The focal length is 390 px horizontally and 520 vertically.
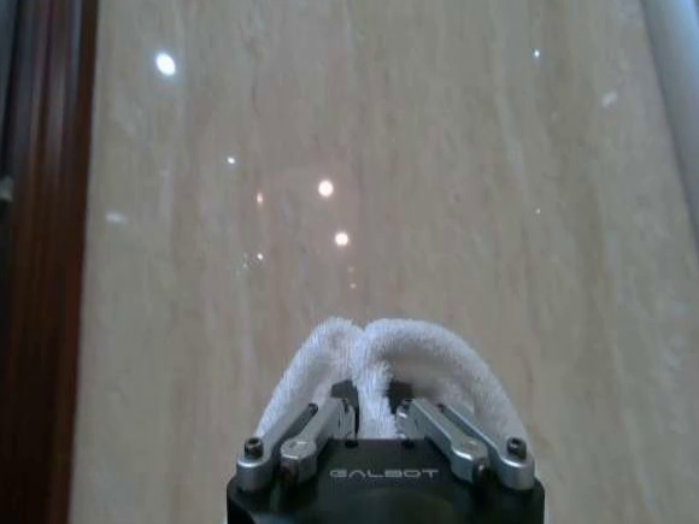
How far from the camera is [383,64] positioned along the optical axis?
1.145 feet

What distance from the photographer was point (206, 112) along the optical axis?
35.1 cm

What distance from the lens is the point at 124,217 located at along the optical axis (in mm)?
336

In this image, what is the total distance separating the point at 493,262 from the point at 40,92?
406mm

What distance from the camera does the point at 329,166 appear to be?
0.334 metres

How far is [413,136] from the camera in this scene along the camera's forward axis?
334 mm

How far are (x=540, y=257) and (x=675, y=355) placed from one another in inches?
4.33

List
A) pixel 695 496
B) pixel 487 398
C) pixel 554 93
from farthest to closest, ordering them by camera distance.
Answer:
1. pixel 554 93
2. pixel 695 496
3. pixel 487 398

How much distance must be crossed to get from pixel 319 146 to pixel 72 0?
0.252m

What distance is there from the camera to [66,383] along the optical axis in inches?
11.90

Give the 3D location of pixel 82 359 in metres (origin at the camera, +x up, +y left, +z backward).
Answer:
(-0.059, 0.216, -0.315)

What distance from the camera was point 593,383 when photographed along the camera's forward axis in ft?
0.945

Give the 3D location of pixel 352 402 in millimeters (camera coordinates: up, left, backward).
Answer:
(-50, -2, -185)

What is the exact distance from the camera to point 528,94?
335 millimetres

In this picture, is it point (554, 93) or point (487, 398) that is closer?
point (487, 398)

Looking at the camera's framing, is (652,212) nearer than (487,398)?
No

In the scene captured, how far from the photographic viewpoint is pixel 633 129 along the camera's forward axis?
0.324 metres

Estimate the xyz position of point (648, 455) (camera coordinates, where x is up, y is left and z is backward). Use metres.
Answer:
(-0.105, -0.217, -0.276)

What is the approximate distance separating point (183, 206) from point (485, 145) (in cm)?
26.0

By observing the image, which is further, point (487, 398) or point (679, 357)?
point (679, 357)

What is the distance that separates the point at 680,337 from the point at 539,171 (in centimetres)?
14.0

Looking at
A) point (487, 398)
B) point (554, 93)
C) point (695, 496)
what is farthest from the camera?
point (554, 93)

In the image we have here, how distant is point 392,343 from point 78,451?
0.264 m
